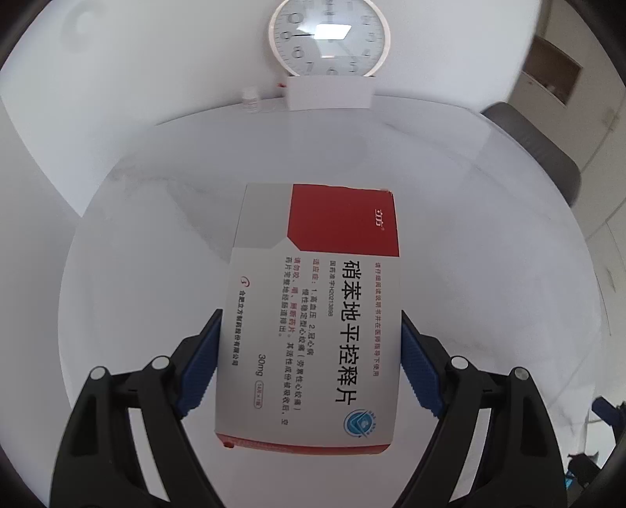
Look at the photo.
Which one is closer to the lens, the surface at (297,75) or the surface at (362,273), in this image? the surface at (362,273)
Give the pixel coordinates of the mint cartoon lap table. mint cartoon lap table not visible
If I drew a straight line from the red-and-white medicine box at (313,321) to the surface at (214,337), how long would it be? 4.4 cm
